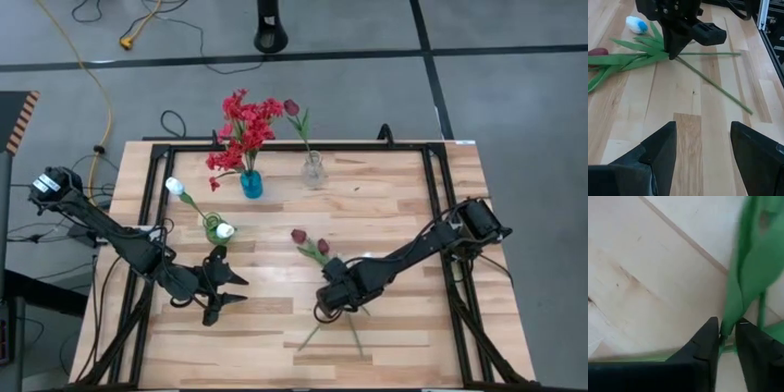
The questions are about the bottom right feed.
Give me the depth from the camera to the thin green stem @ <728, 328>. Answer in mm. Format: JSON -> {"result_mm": 106}
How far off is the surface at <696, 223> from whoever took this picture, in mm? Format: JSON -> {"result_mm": 110}
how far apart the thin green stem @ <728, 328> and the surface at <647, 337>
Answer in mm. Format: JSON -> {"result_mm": 58}
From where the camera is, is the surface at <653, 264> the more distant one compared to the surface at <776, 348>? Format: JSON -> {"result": true}
